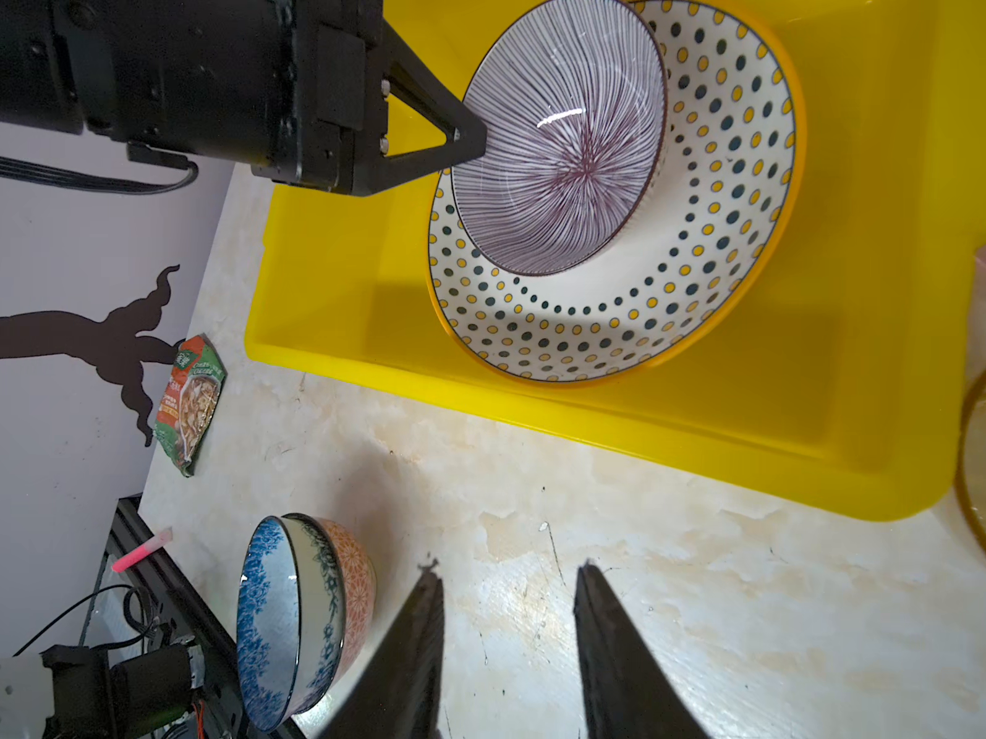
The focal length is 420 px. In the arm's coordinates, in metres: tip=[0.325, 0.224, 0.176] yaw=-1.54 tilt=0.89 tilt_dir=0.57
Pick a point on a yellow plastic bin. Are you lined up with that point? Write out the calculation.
Yellow plastic bin: pixel (810, 403)
Spot straight below the gripper: (659, 519)
Gap right in the picture ≈ 0.077 m
Gap up in the picture ≈ 0.053 m
Picture right, in the arm's axes = (cos(yaw), sin(yaw)) = (cos(-1.54), sin(-1.54)) = (0.031, -1.000)
Picture up, in the arm's axes = (-sin(yaw), cos(yaw)) = (1.000, 0.031)
Move = gap right × picture right + gap up × picture up = 0.077 × (0.031, -1.000) + 0.053 × (1.000, 0.031) = (0.055, -0.075) m
Goal = tip + move = (0.325, 0.224) + (0.055, -0.075) = (0.380, 0.149) m
Distance to move = √(0.055² + (-0.075)²) = 0.093 m
Lined up (within 0.02 m)? 0.093 ≥ 0.02, so no
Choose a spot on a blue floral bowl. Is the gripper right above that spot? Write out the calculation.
Blue floral bowl: pixel (279, 562)
Spot straight below the gripper: (659, 519)
Gap right in the picture ≈ -0.283 m
Gap up in the picture ≈ -0.041 m
Picture right, in the arm's axes = (cos(yaw), sin(yaw)) = (cos(-1.54), sin(-1.54)) = (0.031, -1.000)
Picture up, in the arm's axes = (-sin(yaw), cos(yaw)) = (1.000, 0.031)
Move = gap right × picture right + gap up × picture up = -0.283 × (0.031, -1.000) + (-0.041) × (1.000, 0.031) = (-0.050, 0.282) m
Goal = tip + move = (0.325, 0.224) + (-0.050, 0.282) = (0.275, 0.506) m
Distance to move = √((-0.050)² + 0.282²) = 0.286 m
Lined up (within 0.02 m)? 0.286 ≥ 0.02, so no
